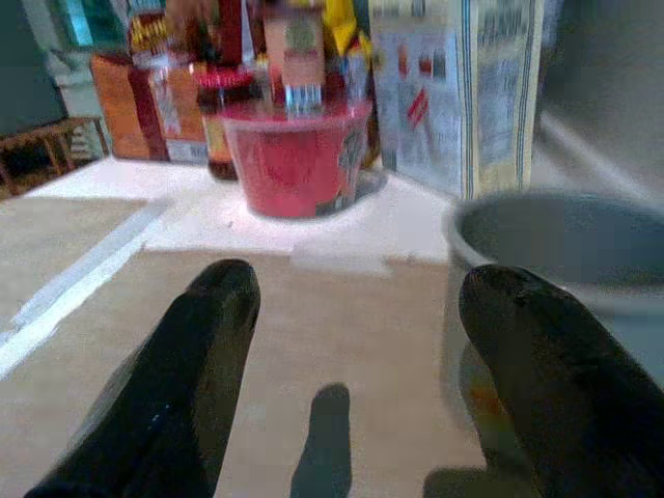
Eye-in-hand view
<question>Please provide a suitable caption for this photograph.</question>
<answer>A robotic gripper faces a tabletop bearing assorted packaged goods and a grey container.</answer>
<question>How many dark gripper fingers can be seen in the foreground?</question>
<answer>Two dark gripper fingers can be seen in the foreground.</answer>
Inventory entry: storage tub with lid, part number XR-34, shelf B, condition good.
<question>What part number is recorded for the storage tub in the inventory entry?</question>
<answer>Part number XR-34.</answer>
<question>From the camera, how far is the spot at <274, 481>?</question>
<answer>6.0 inches.</answer>
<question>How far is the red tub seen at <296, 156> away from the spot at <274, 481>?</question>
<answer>9.1 inches.</answer>
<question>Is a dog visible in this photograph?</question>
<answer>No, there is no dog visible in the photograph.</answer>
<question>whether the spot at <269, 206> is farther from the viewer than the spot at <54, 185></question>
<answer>No.</answer>
